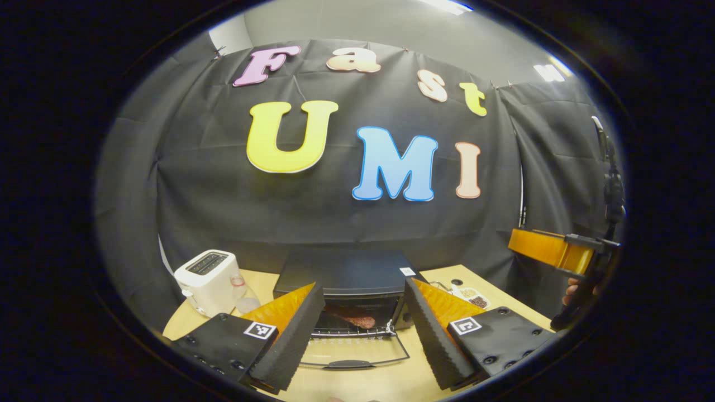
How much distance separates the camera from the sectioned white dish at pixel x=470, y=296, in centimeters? 47.2 cm
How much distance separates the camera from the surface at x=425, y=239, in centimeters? 73.0 cm
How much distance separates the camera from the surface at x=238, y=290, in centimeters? 25.7 cm
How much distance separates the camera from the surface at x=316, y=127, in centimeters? 58.3 cm
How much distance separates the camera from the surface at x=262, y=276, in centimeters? 59.1 cm
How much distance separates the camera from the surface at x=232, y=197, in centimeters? 55.7 cm
